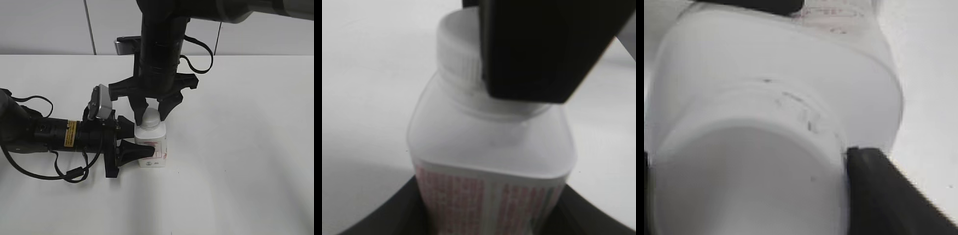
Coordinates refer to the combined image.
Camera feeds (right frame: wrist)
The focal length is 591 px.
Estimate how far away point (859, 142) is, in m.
0.125
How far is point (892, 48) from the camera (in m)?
0.219
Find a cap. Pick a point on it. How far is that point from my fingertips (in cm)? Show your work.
Where the fingertips would meet: at (749, 193), depth ≈ 12.1 cm
Cap: at (747, 207), depth ≈ 10.3 cm
Ahead = object depth - fingertip depth = 10.3 - 12.1 = -1.8 cm
Right of the fingertips ≈ 0.0 cm
Down from the fingertips ≈ -0.1 cm
Straight-line distance = √(ahead² + right² + down²) = √((-1.8)² + 0.0² + (-0.1)²) = 1.8 cm
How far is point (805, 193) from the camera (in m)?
0.102
